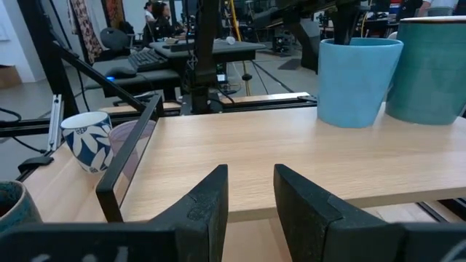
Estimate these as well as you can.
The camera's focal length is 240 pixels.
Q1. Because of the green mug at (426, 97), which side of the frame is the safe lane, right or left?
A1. Left

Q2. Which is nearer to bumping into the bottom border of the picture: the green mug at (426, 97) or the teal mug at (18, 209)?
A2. The teal mug

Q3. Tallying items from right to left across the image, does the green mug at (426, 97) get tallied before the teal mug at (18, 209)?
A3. Yes

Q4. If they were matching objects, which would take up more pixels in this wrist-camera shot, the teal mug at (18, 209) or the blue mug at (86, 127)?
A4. The teal mug

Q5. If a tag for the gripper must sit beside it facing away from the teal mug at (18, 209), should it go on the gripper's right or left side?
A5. Right

